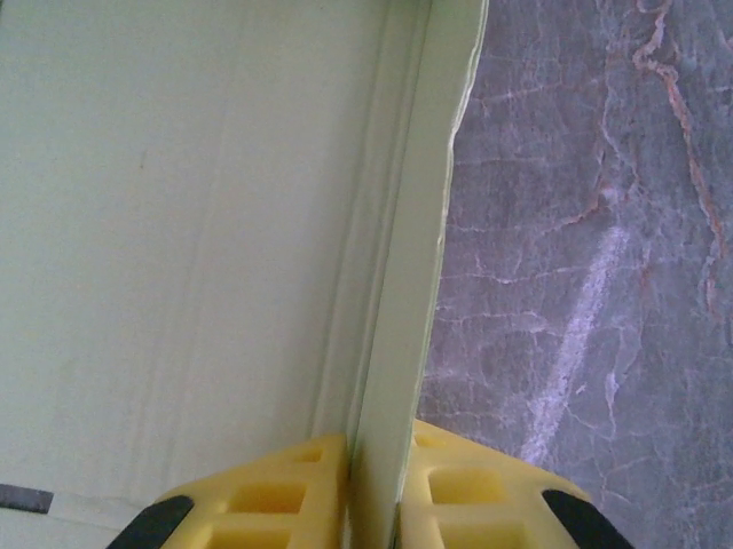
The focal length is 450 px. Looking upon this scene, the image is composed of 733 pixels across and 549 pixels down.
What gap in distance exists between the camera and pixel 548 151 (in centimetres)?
10.4

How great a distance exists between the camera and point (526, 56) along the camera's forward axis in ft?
0.349

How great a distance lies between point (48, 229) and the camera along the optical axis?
100 millimetres

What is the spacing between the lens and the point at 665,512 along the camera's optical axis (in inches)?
3.85

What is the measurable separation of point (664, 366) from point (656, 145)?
2.02 inches

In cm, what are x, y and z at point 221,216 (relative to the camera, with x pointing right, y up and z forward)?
(-3.1, 1.3, 10.0)

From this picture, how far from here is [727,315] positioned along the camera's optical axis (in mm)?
102

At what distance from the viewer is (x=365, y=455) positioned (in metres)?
0.089

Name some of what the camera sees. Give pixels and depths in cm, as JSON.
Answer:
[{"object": "paper box", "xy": [394, 285], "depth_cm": 9.8}]

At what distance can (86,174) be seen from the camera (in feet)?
0.330

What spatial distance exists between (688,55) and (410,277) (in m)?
0.087

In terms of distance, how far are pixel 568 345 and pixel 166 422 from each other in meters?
0.090

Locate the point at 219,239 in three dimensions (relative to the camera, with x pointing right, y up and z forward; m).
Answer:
(-0.031, 0.008, 0.100)

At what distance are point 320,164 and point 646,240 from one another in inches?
3.03

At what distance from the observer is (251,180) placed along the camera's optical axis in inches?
3.98
